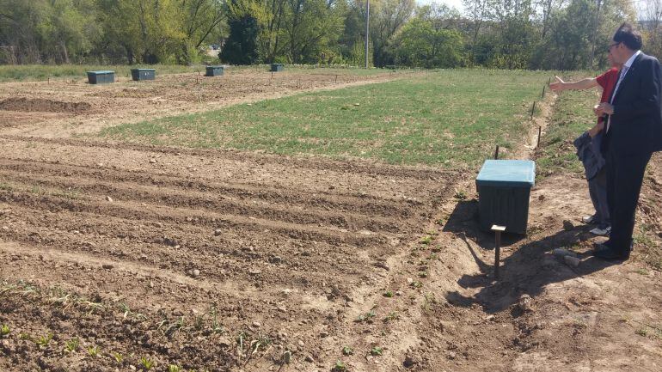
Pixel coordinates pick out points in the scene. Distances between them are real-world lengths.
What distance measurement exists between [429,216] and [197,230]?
9.64 feet

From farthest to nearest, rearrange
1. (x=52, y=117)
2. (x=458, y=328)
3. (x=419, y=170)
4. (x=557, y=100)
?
(x=557, y=100), (x=52, y=117), (x=419, y=170), (x=458, y=328)

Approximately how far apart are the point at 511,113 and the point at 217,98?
34.0 ft

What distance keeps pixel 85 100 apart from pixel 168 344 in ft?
53.5

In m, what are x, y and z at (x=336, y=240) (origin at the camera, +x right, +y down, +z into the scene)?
(0.06, 0.62, 6.10)

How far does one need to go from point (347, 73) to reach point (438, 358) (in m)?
33.4

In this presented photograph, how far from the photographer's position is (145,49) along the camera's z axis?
158ft

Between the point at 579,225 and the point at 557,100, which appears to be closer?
the point at 579,225

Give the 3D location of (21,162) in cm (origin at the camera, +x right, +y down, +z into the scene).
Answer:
(-549, -41, 948)

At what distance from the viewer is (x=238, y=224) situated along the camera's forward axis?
6473mm

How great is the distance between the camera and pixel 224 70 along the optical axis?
36.5 metres

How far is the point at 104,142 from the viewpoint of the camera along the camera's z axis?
11469 mm

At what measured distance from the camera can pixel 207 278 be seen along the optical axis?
518cm

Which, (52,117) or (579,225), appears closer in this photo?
(579,225)

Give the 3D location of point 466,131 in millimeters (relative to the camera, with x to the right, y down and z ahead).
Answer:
(3218, -1308, 12719)

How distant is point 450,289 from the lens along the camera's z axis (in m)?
5.16

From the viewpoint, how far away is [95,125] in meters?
13.7

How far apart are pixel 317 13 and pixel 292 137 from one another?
49.0 metres

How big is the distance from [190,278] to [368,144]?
6.59m

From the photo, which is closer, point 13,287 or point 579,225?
point 13,287

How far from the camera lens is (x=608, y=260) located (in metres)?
5.16

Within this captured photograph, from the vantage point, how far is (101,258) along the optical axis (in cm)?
561

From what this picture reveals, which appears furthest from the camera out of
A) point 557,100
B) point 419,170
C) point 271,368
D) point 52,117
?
point 557,100
